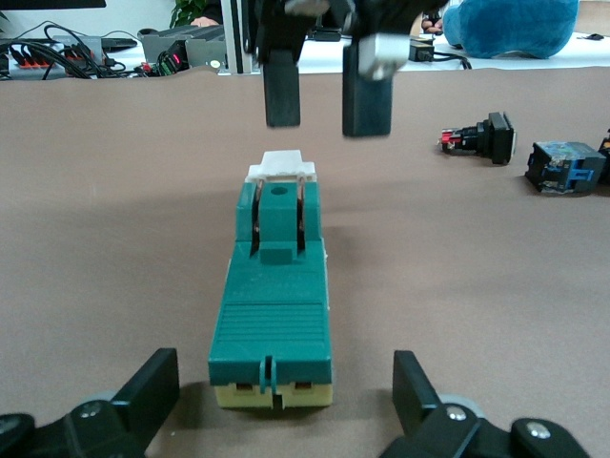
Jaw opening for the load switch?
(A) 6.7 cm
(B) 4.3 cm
B
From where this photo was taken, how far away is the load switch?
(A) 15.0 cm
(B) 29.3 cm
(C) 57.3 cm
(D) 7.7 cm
A
